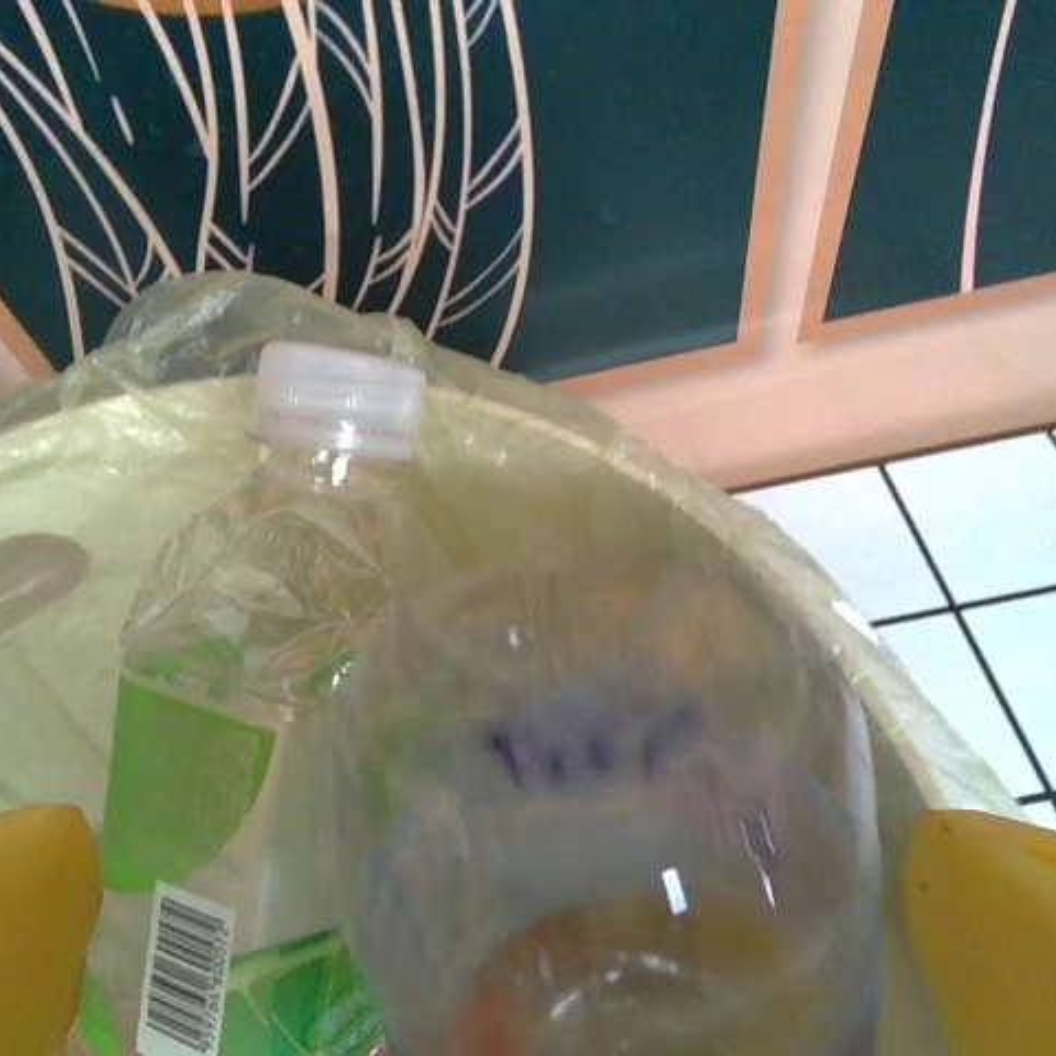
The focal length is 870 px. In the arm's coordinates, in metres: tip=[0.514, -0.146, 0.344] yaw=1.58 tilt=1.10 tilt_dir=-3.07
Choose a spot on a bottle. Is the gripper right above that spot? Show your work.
Bottle: pixel (218, 955)
Spot straight below the gripper: (517, 897)
Offset right in the picture ≈ -0.055 m
Offset up in the picture ≈ 0.002 m
Picture right, in the arm's axes = (cos(yaw), sin(yaw)) = (cos(1.58), sin(1.58)) = (-0.009, 1.000)
Picture up, in the arm's axes = (-sin(yaw), cos(yaw)) = (-1.000, -0.009)
Move = offset right × picture right + offset up × picture up = -0.055 × (-0.009, 1.000) + 0.002 × (-1.000, -0.009) = (-0.002, -0.055) m
Goal = tip + move = (0.514, -0.146) + (-0.002, -0.055) = (0.512, -0.201) m
Length of the move = √((-0.002)² + (-0.055)²) = 0.055 m
Lined up (within 0.02 m)? 0.055 ≥ 0.02, so no
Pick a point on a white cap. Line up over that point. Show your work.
White cap: pixel (322, 397)
Spot straight below the gripper: (517, 897)
Offset right in the picture ≈ -0.035 m
Offset up in the picture ≈ 0.091 m
Picture right, in the arm's axes = (cos(yaw), sin(yaw)) = (cos(1.58), sin(1.58)) = (-0.009, 1.000)
Picture up, in the arm's axes = (-sin(yaw), cos(yaw)) = (-1.000, -0.009)
Move = offset right × picture right + offset up × picture up = -0.035 × (-0.009, 1.000) + 0.091 × (-1.000, -0.009) = (-0.091, -0.036) m
Goal = tip + move = (0.514, -0.146) + (-0.091, -0.036) = (0.423, -0.182) m
Length of the move = √((-0.091)² + (-0.036)²) = 0.098 m
Lined up before moving (within 0.02 m)? 0.098 ≥ 0.02, so no
